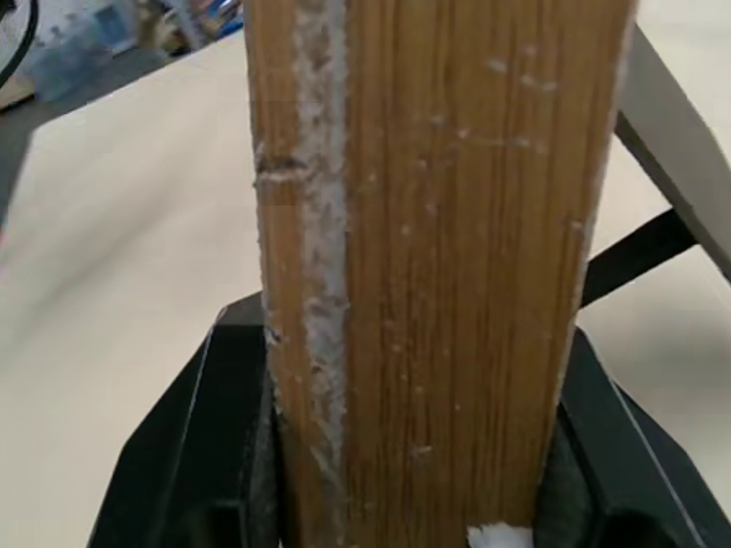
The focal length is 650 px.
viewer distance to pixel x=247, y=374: 6.7 centimetres.
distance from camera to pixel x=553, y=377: 6.2 centimetres.
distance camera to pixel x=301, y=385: 6.0 centimetres.
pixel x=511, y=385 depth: 6.1 centimetres.
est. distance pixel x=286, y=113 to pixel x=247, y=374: 2.8 centimetres.
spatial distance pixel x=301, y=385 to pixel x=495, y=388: 1.8 centimetres.
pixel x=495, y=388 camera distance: 6.1 centimetres.
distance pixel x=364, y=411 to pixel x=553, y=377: 1.8 centimetres.
